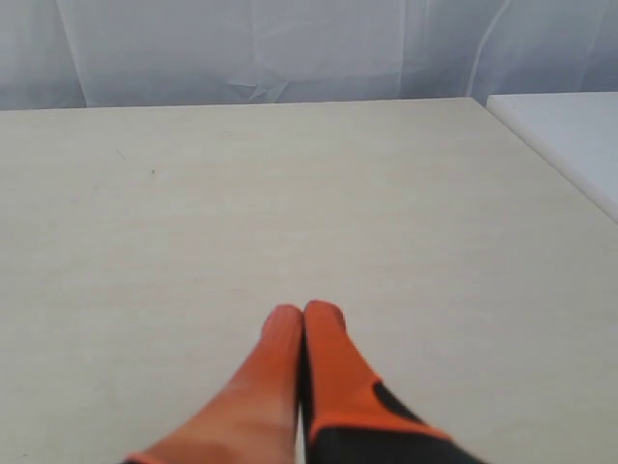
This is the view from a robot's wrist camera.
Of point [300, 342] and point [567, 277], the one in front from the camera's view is point [300, 342].
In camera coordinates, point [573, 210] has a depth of 469 mm.
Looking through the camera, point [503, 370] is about 316 mm away.
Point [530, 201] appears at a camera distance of 479 mm.
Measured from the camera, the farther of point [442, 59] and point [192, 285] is point [442, 59].
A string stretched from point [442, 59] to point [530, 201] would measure 326 mm.
